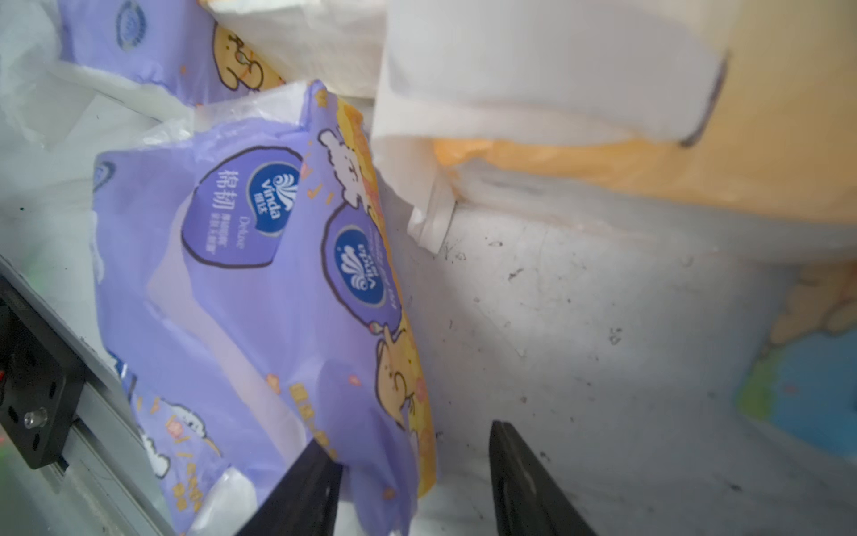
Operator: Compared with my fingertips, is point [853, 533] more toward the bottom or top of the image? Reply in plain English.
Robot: Point [853, 533] is closer to the bottom edge than the fingertips.
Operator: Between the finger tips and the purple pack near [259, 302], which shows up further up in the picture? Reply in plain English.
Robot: In the picture, the purple pack near [259, 302] appears further up.
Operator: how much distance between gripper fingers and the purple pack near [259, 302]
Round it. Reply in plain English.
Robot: The separation between the fingertips and the purple pack near [259, 302] measures 6 cm.
